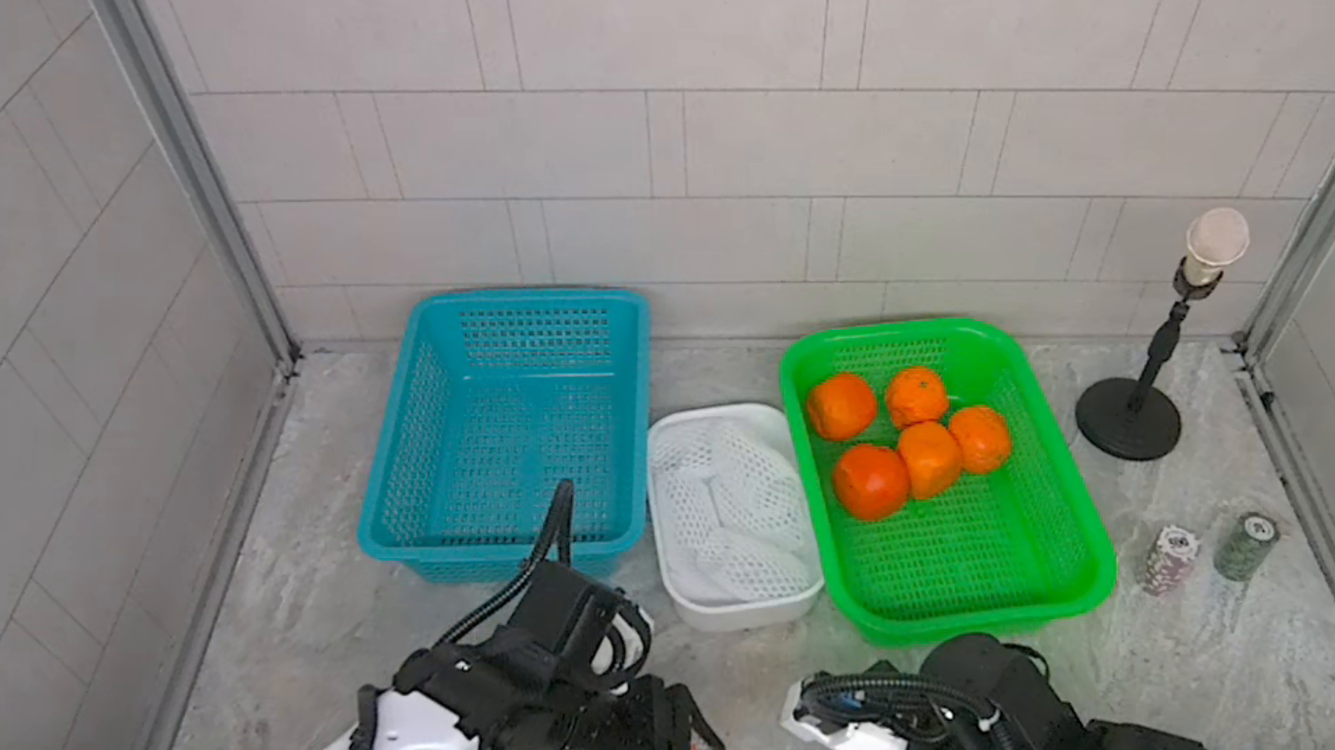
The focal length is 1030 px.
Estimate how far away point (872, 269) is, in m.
1.193
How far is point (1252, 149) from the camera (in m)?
1.065
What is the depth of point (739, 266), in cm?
118.4
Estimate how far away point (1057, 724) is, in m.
0.608
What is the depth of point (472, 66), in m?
0.988
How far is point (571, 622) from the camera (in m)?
0.664
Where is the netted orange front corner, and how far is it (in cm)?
(982, 439), 105.7 cm
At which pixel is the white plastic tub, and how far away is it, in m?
(735, 514), 1.023 m
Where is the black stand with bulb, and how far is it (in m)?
(1133, 420), 1.140 m
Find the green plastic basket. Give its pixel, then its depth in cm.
(948, 497), 107.8 cm
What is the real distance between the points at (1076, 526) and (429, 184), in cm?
74.9
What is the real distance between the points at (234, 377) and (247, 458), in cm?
9.3
